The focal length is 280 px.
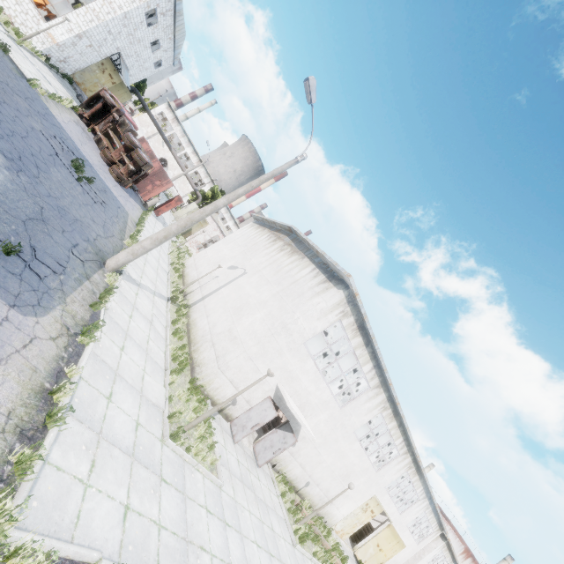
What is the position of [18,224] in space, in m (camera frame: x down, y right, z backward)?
(-1.48, -6.75, -7.24)

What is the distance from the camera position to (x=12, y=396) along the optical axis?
4523 millimetres

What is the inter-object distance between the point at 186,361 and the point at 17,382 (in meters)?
7.36

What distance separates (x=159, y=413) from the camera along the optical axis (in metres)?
8.29

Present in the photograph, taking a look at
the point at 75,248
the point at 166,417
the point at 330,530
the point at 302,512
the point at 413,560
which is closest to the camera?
the point at 166,417

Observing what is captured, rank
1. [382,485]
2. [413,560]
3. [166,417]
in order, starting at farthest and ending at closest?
[413,560]
[382,485]
[166,417]

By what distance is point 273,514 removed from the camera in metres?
12.0

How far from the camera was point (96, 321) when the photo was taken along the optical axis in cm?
764

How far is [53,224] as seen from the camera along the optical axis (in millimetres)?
8828

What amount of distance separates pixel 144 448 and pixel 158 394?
2.05 m

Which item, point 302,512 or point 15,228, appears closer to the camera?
point 15,228

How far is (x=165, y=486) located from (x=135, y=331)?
499 cm

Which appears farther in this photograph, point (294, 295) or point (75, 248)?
point (294, 295)

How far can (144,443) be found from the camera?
22.7 feet

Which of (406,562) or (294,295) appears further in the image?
(406,562)

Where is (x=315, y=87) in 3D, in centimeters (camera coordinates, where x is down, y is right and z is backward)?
(-735, 125, -1066)

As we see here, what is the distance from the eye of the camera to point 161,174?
26641mm

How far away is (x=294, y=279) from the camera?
14969 mm

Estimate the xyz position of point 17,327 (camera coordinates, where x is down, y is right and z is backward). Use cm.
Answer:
(87, -507, -539)

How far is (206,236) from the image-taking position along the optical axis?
116 ft

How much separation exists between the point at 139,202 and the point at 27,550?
2501 cm

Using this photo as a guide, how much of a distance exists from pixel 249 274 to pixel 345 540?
909 inches

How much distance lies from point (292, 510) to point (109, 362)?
12.3 m
